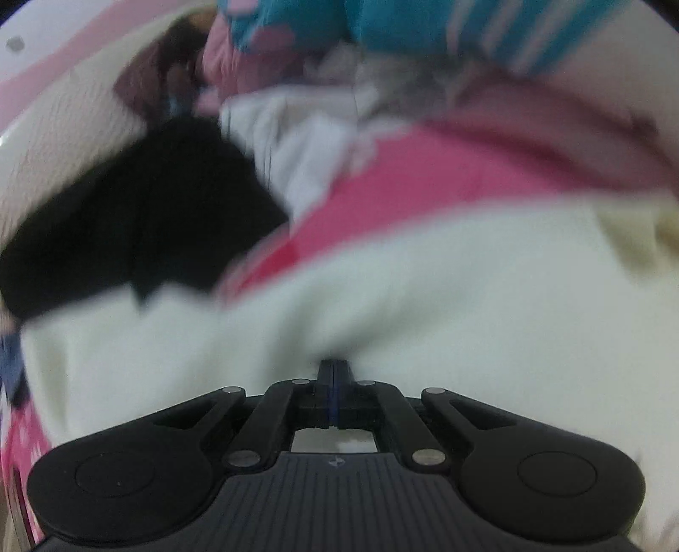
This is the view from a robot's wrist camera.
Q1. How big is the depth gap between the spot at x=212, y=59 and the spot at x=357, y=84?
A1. About 6.1 inches

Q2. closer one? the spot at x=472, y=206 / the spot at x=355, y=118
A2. The spot at x=472, y=206

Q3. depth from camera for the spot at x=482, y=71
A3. About 7.4 inches

